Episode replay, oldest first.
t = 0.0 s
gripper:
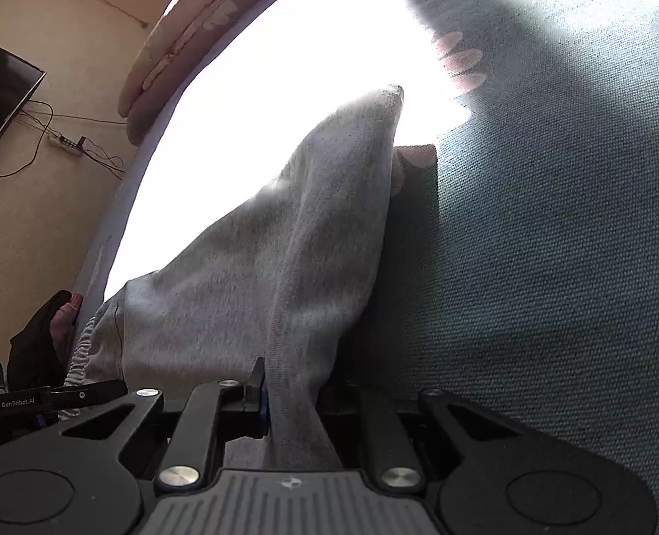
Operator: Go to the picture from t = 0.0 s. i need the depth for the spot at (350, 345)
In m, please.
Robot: 0.159 m
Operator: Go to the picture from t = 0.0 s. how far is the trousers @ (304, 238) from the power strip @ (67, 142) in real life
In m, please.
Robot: 1.913 m
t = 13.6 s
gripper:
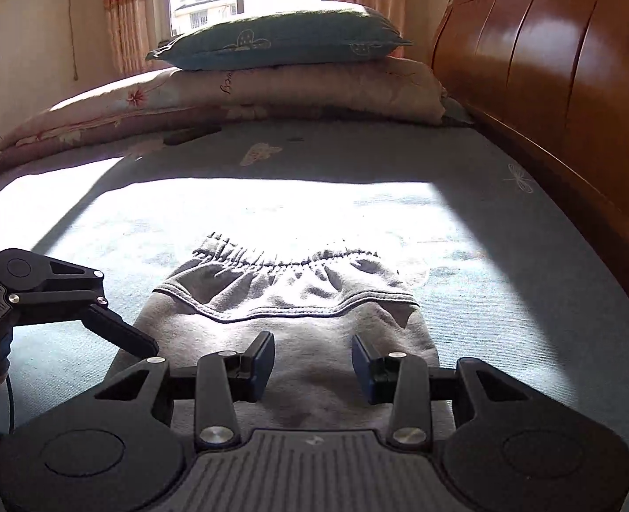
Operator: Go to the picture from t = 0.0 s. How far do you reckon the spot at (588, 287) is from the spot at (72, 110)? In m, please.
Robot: 2.137 m
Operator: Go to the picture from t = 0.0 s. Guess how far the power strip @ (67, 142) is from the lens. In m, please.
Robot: 1.439 m
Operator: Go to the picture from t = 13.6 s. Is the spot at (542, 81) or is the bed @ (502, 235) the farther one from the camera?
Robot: the spot at (542, 81)
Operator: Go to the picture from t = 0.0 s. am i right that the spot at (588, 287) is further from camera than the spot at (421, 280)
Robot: no
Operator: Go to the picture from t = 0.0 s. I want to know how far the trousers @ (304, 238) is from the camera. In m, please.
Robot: 0.129 m
